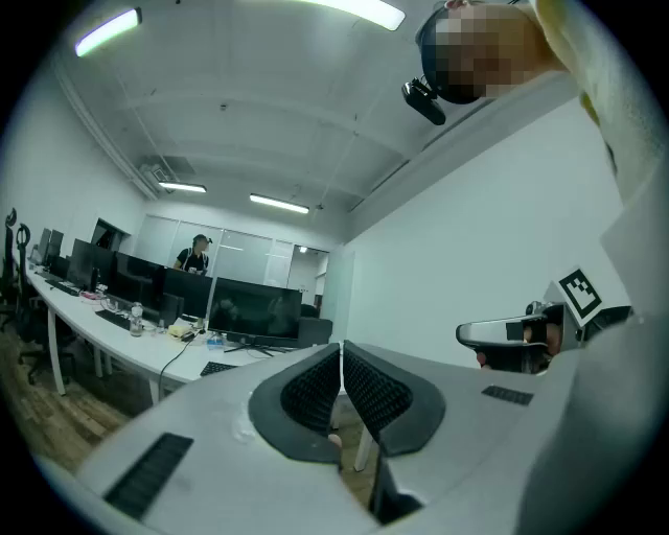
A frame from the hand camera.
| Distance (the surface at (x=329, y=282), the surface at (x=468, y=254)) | 2609mm |
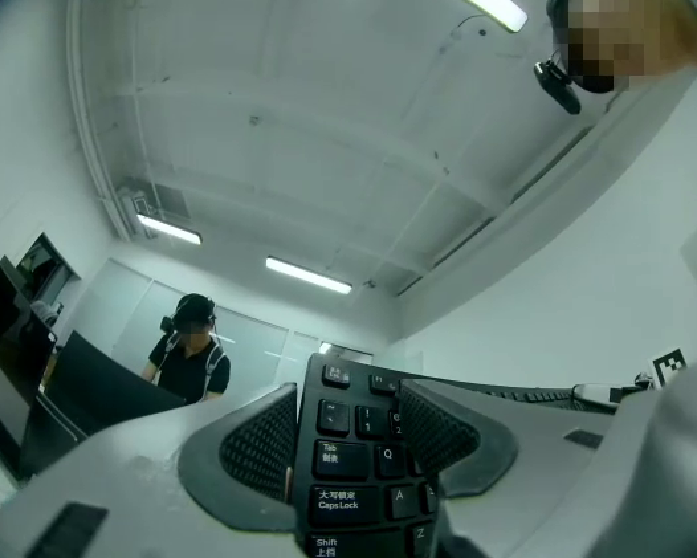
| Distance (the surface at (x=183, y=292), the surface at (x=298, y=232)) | 2002mm |
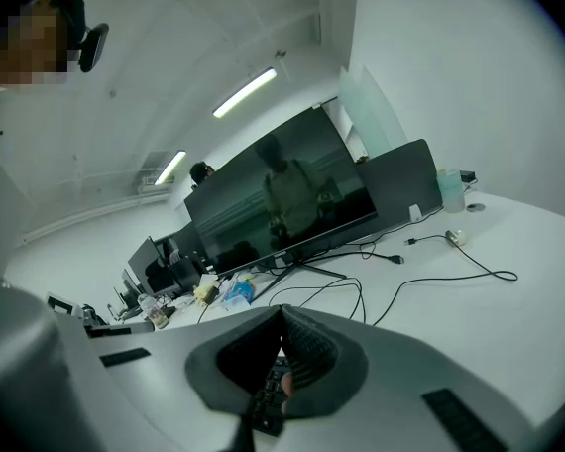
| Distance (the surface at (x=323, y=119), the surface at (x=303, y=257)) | 465mm |
